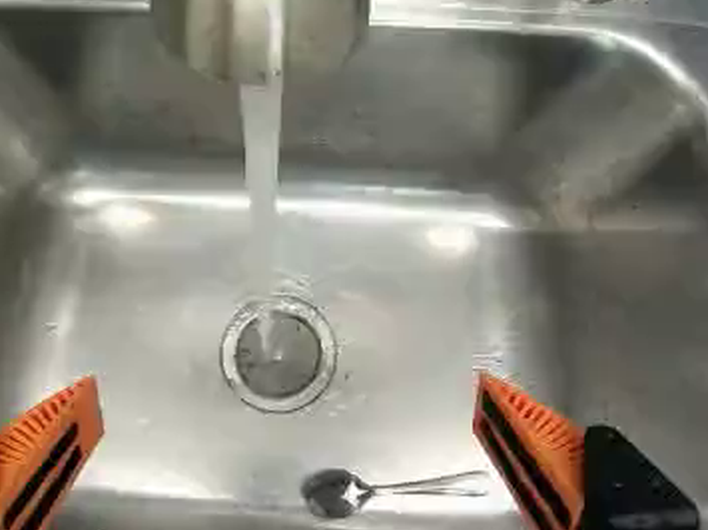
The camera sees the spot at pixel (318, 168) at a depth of 433 mm.
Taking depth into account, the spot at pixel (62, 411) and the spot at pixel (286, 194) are 331 mm apart.
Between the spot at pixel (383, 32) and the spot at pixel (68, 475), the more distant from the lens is the spot at pixel (383, 32).
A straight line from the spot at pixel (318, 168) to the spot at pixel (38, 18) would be 239 mm long.
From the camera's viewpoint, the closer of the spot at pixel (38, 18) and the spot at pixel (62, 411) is the spot at pixel (62, 411).
